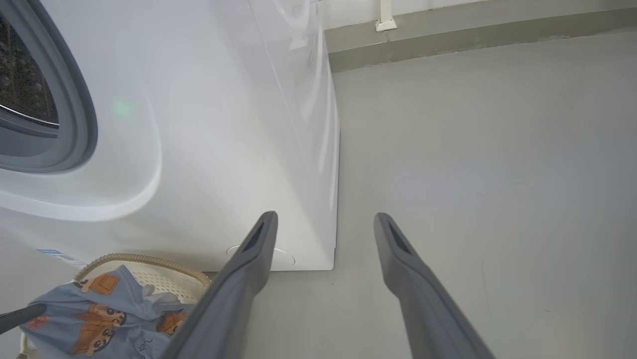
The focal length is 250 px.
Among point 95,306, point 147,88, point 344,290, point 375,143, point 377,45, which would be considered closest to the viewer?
point 147,88

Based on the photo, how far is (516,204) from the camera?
1.346 ft

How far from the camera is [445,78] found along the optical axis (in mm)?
679

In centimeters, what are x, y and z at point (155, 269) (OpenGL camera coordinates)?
(-24.9, -13.7, -35.9)

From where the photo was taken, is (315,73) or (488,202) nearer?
(315,73)

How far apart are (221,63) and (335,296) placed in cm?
36.4

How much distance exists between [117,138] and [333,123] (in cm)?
38.3

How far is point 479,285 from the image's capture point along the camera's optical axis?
34.5cm

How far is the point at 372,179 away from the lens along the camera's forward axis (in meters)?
0.519

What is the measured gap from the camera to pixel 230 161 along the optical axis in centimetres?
21.4

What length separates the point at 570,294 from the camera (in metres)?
0.307

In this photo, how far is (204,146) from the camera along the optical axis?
20.2cm

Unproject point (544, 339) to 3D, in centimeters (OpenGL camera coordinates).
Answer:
(28.6, -20.3, -28.5)

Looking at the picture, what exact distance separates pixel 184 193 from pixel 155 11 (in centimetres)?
17.6

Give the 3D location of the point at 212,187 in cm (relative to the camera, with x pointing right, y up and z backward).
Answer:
(-10.9, -0.9, -24.5)

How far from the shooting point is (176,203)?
0.889ft

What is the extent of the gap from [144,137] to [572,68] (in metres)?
0.938

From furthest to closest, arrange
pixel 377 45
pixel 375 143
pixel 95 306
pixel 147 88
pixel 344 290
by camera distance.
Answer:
pixel 377 45 → pixel 375 143 → pixel 344 290 → pixel 95 306 → pixel 147 88

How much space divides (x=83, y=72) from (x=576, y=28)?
3.600 ft

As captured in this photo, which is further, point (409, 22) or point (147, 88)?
point (409, 22)

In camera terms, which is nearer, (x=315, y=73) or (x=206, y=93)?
(x=206, y=93)

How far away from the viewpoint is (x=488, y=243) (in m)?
0.381

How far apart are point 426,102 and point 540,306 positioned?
1.619ft
